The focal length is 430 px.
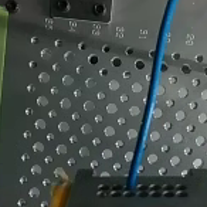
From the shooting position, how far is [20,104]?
0.373 meters

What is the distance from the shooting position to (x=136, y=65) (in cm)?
37.1

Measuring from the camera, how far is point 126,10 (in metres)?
0.368

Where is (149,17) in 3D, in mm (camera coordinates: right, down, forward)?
(39, -72, 367)

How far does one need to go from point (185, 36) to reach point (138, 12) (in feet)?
0.146

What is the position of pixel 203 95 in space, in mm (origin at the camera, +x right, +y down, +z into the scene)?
(87, -7, 367)

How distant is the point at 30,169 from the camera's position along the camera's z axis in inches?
14.68

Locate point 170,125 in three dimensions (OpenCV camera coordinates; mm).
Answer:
(58, 19, 367)

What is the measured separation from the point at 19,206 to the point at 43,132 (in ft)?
0.224

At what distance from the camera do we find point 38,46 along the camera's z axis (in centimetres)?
37.2

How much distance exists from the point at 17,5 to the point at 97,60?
80 millimetres

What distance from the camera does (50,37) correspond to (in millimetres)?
372

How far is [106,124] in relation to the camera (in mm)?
369

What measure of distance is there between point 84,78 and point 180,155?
0.106 m

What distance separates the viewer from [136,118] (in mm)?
367

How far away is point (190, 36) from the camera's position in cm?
36.5

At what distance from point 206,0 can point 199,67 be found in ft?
0.182

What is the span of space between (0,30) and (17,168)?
4.62 inches
